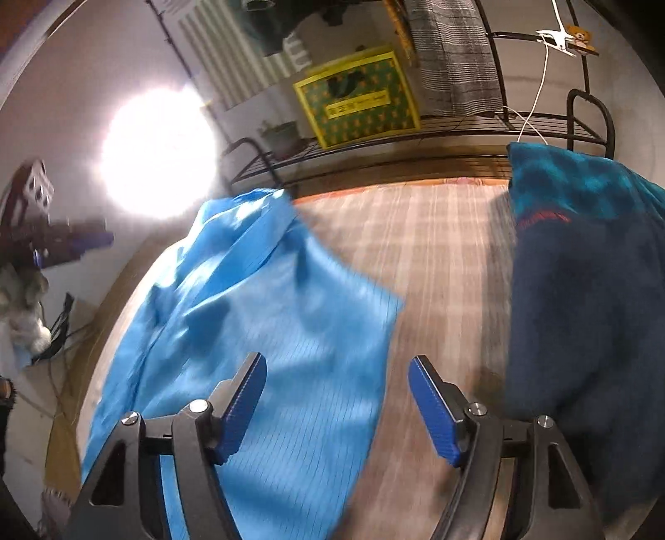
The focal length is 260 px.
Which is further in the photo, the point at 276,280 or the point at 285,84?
the point at 285,84

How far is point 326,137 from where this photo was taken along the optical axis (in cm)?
73.2

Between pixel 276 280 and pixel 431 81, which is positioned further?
pixel 431 81

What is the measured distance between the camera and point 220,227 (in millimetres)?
370

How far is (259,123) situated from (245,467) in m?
1.101

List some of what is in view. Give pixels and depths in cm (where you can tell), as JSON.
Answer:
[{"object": "yellow-green box", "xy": [358, 96], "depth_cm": 59.4}, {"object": "black metal rack", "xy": [416, 137]}, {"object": "bright lamp", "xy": [158, 154], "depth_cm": 47.9}]

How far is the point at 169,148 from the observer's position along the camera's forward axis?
48.3 cm

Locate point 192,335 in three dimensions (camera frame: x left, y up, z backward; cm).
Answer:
(16.0, -5.4, -25.6)

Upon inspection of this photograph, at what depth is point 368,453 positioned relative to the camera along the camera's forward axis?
0.145 meters

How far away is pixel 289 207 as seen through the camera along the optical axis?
0.323 meters

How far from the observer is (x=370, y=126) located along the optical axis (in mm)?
666

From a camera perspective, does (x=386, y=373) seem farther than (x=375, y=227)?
No

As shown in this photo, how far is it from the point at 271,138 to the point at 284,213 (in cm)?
75.7

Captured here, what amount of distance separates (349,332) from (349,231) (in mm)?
142

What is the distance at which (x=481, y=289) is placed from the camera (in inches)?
7.45

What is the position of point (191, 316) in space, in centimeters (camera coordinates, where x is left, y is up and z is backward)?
(15.9, -3.2, -25.4)

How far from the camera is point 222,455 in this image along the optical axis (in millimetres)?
61

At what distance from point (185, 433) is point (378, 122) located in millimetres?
823
